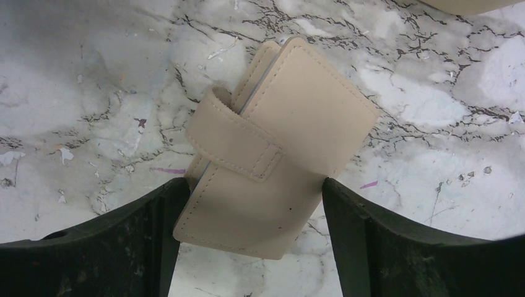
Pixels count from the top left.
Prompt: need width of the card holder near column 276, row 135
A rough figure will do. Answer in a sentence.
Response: The card holder near column 276, row 135 is approximately 0.11 meters in width.

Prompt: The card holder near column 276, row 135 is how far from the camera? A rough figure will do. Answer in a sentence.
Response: The card holder near column 276, row 135 appears at a camera distance of 0.12 meters.

